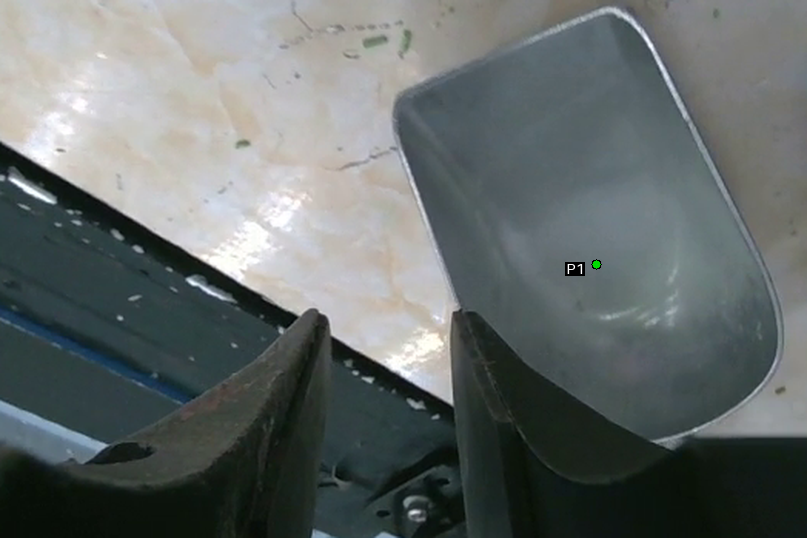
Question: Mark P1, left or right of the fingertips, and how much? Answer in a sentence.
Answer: The lateral offset of mark P1 from the gripper fingertips is 6 centimeters to the right.

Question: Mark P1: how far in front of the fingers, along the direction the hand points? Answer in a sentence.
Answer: Measured along the approach axis, the fingertips are short of mark P1 by 5 centimeters.

